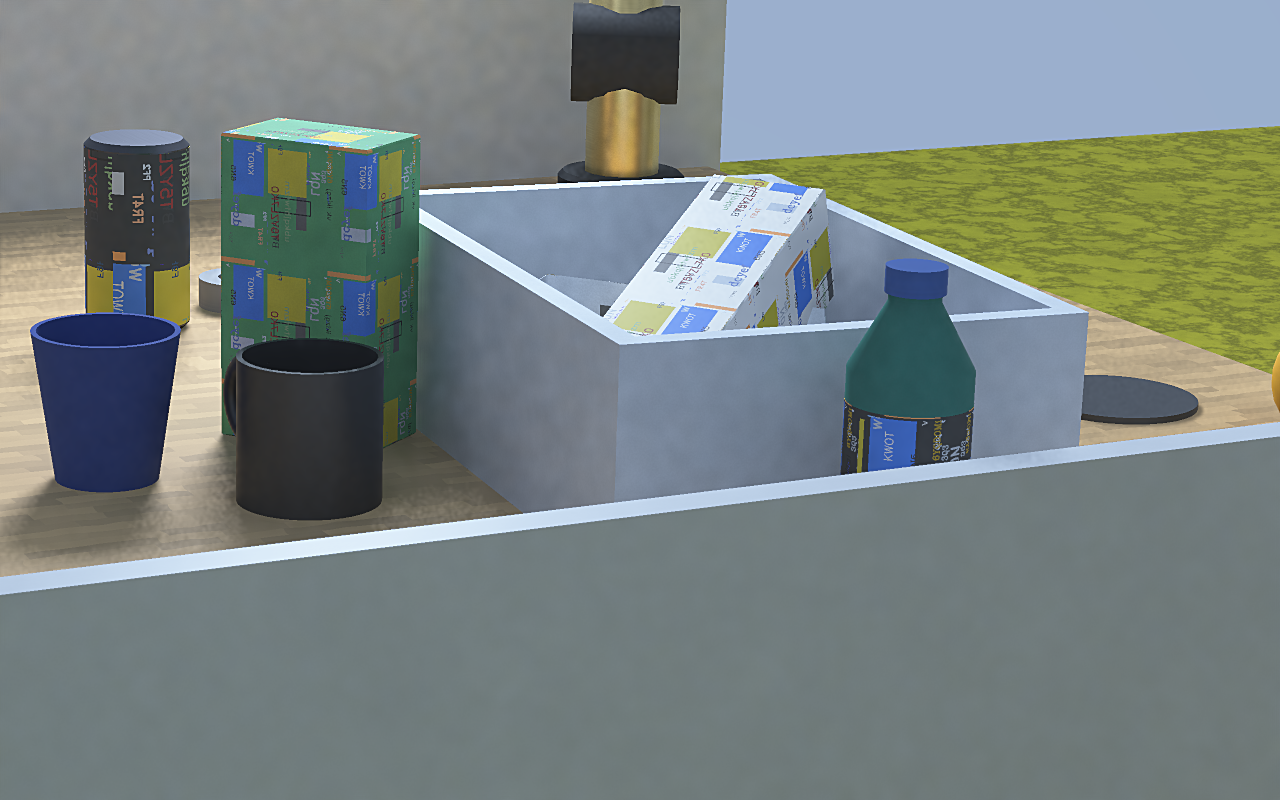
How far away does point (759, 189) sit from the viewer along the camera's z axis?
1.749 metres

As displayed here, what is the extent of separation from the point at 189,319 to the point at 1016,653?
0.777m

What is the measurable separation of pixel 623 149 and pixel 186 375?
56.2cm

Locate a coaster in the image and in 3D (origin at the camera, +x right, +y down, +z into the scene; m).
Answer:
[1134,401], at (0.298, 0.001, 1.872)

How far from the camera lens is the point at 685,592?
128.6cm

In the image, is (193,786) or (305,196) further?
(305,196)

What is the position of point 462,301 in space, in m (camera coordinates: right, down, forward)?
(-0.096, -0.054, 1.686)

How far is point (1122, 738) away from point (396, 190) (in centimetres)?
52.7

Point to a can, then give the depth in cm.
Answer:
(137, 224), 193.6 cm

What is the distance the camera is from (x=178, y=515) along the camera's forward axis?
159.7 cm

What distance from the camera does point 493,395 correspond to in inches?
65.01

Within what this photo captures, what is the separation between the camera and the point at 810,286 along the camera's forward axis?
174.4cm

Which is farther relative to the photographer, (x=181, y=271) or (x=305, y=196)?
(x=181, y=271)

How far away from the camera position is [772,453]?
1.533 m

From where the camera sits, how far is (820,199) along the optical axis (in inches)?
68.38

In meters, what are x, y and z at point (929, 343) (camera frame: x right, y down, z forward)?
(0.136, -0.027, 1.458)

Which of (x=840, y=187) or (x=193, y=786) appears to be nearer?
(x=193, y=786)

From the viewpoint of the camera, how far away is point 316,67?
2.399 metres

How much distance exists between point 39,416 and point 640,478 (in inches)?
17.06
